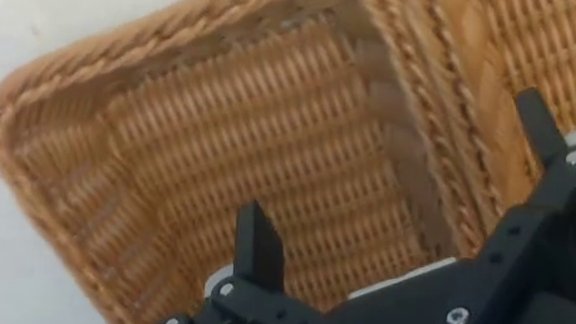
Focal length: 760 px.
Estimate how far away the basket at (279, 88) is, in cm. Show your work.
True size: about 19.4 cm
Opposite edges: (48, 240), (428, 79)
Size in pixels = sqrt((428 - 48)^2 + (240 - 79)^2) = 413 px
Depth = focal length * true size / size in pixels = 760 * 19.4 / 413 = 35.7 cm
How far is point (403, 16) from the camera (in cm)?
30.1
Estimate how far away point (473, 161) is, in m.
0.330
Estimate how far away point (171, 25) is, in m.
0.307
